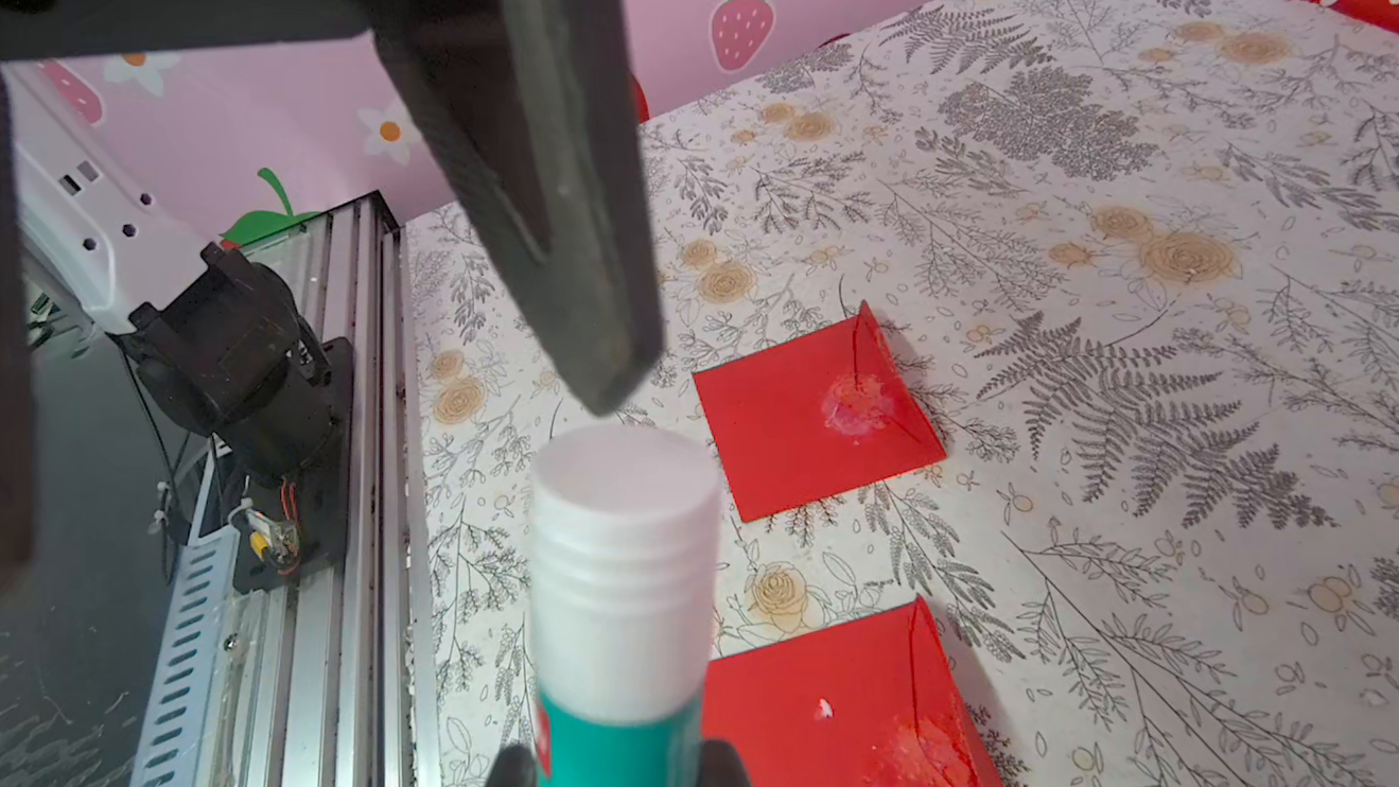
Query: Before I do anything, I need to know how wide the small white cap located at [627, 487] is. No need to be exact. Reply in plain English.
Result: The width across the small white cap located at [627, 487] works out to 2cm.
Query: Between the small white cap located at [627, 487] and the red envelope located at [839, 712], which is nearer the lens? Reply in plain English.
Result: Depth-wise, of the red envelope located at [839, 712] and the small white cap located at [627, 487], the nearer is the small white cap.
